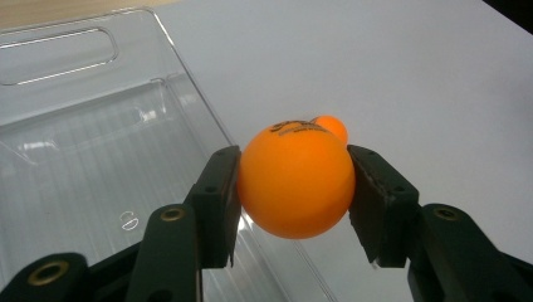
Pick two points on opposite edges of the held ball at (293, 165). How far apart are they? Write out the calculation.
Real size ≈ 3.4 cm
Edge pixels: (287, 121), (304, 238)
Apparent size = √((304 - 287)² + (238 - 121)²) = 118 px
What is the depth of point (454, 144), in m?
0.30
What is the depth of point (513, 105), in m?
0.35
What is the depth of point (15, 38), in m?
0.27
